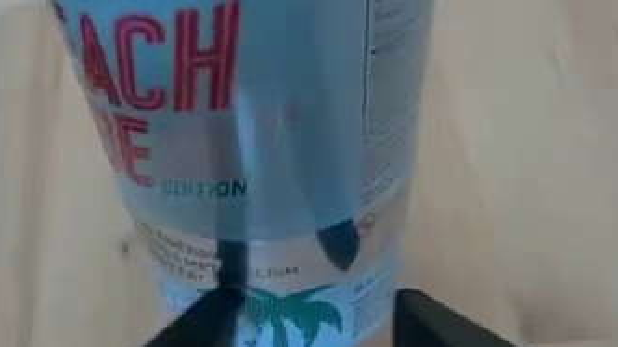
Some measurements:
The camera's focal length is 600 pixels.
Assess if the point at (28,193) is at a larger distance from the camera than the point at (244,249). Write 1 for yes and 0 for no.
1
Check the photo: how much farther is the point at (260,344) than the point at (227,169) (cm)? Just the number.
3.1
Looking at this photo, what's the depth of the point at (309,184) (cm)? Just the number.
9.0
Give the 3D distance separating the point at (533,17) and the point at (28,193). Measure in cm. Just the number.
18.4
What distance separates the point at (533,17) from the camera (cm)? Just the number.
22.1
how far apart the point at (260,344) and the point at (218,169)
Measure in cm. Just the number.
4.6
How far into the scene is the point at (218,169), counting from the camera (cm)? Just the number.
8.5
